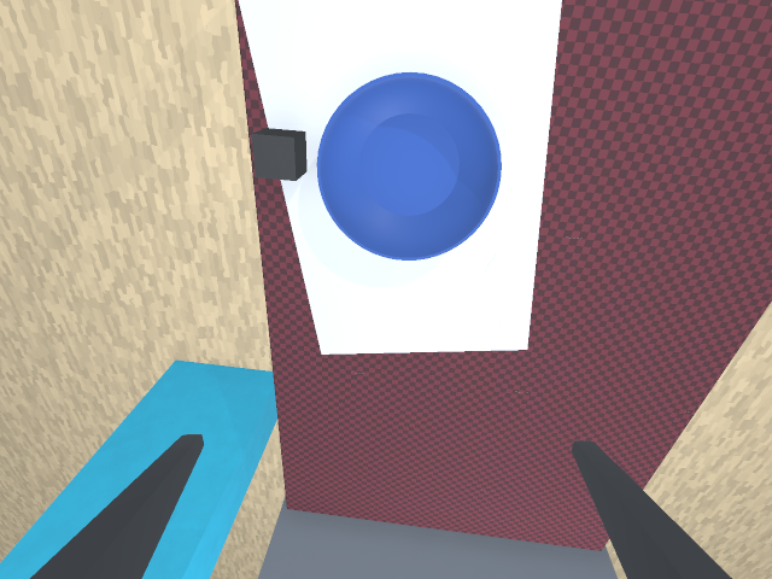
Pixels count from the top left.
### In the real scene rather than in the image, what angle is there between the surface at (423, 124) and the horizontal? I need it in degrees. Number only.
0

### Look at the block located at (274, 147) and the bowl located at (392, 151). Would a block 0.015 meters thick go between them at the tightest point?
Yes.

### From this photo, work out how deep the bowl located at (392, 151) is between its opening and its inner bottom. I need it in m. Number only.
0.038

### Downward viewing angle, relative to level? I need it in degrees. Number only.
60

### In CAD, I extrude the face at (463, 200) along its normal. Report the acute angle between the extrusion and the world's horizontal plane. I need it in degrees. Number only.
48

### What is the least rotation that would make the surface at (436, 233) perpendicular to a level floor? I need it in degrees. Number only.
42

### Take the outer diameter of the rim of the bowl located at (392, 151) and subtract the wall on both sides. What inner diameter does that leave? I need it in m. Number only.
0.155

